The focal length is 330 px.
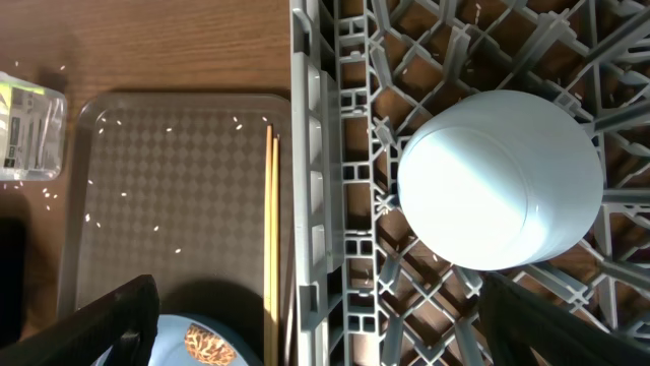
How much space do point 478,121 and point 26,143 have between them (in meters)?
0.465

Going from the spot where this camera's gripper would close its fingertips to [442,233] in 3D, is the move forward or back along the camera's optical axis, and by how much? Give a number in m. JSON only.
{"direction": "forward", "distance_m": 0.115}

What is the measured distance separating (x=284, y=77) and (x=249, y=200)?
0.430 ft

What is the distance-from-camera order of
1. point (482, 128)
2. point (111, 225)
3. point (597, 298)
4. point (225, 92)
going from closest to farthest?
1. point (482, 128)
2. point (597, 298)
3. point (225, 92)
4. point (111, 225)

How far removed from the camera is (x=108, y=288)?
387 mm

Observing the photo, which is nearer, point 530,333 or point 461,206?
point 530,333

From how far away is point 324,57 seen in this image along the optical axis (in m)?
0.280

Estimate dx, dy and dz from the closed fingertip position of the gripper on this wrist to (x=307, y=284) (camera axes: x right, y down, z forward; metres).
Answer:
(-0.009, 0.033, 0.124)

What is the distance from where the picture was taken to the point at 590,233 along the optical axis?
0.818ft

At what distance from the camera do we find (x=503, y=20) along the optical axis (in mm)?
270

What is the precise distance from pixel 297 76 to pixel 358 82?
0.096 m

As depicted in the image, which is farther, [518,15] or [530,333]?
[518,15]

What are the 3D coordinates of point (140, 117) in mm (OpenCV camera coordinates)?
(-212, -75, 383)

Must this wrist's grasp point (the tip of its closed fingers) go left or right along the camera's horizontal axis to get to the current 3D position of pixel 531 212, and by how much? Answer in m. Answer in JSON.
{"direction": "right", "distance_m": 0.110}

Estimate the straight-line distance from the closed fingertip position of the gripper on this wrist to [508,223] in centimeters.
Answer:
13.3

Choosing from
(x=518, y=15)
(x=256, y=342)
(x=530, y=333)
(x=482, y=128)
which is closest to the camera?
(x=530, y=333)

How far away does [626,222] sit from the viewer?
0.808ft

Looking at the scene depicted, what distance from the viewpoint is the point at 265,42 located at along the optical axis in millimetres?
346

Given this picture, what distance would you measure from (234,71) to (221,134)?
69 millimetres

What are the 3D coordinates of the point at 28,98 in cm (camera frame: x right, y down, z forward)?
(-33.3, -9.5, 37.1)

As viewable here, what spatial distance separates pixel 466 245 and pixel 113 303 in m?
0.185

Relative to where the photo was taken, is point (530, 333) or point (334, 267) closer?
point (530, 333)

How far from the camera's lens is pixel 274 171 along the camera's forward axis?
0.330 meters

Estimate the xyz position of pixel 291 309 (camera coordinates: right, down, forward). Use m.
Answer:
(-0.029, 0.123, 0.316)

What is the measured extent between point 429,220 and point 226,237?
21.6 centimetres

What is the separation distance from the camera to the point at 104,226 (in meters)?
0.392

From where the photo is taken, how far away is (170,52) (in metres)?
0.379
